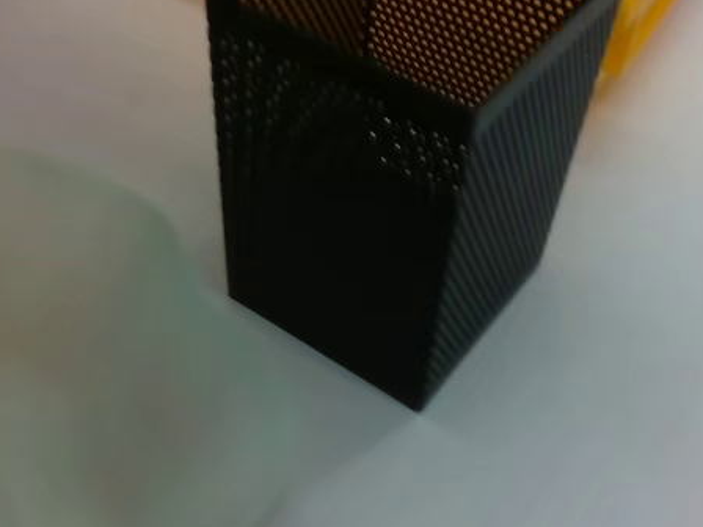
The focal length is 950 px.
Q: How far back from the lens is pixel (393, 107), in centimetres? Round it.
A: about 20 cm
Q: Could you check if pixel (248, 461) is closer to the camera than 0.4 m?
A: yes
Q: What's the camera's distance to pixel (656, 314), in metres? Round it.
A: about 0.30 m
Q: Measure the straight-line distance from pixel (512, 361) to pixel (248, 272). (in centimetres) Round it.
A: about 8 cm
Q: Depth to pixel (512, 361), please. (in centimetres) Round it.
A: about 28 cm
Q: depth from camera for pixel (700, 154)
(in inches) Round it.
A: about 14 in
